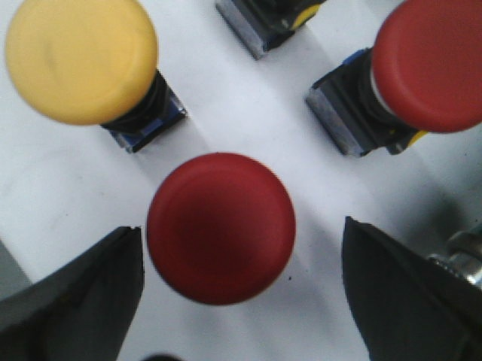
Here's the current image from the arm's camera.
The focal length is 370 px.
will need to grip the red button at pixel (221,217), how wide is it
A grasp on the red button at pixel (221,217) requires a jaw opening of about 3.8 centimeters.
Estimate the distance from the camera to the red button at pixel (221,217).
The range from the camera to the red button at pixel (221,217) is 9.3 centimeters.
